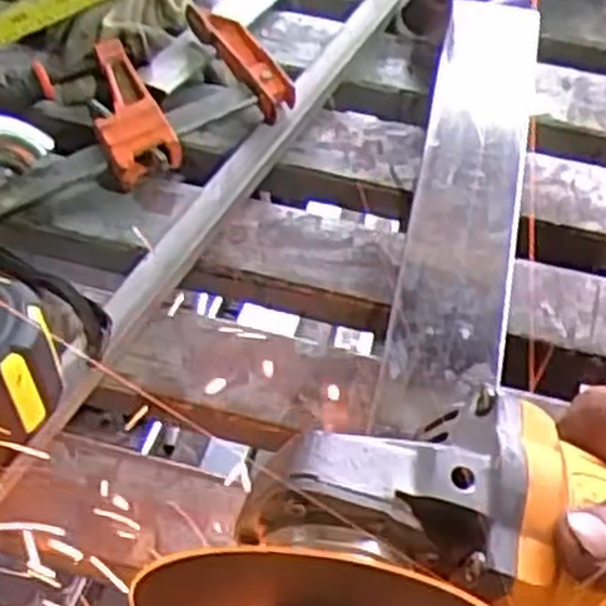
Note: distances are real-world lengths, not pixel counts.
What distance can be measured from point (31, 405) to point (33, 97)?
0.197m

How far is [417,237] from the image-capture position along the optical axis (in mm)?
430

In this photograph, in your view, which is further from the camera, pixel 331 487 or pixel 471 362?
pixel 471 362

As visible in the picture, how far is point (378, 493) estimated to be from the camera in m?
0.253

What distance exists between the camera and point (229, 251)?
0.455m

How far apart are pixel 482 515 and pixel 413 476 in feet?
0.071

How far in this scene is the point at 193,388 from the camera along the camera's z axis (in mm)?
410

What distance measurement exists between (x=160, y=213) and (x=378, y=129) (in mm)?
122

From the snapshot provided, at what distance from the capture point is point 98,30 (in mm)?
503

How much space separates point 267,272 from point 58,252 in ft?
0.348

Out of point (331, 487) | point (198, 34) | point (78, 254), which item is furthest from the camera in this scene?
point (198, 34)

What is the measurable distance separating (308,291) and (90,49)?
18.1 centimetres

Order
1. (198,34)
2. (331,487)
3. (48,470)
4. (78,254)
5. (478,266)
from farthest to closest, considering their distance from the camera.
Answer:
(198,34)
(78,254)
(478,266)
(48,470)
(331,487)

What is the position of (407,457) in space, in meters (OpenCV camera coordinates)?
(0.029, 0.043, 0.262)

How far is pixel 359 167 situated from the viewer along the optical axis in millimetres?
492

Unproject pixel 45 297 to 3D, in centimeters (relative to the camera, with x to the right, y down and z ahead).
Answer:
(-11.7, -0.2, 43.1)

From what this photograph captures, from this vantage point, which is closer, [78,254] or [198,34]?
[78,254]

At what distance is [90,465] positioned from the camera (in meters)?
0.385

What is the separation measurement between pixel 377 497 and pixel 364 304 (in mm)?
201

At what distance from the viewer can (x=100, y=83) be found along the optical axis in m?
0.501

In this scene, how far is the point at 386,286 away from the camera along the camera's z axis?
0.449m

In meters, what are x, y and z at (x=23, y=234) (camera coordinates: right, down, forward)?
(-0.138, -0.033, 0.469)

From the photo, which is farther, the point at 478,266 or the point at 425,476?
the point at 478,266
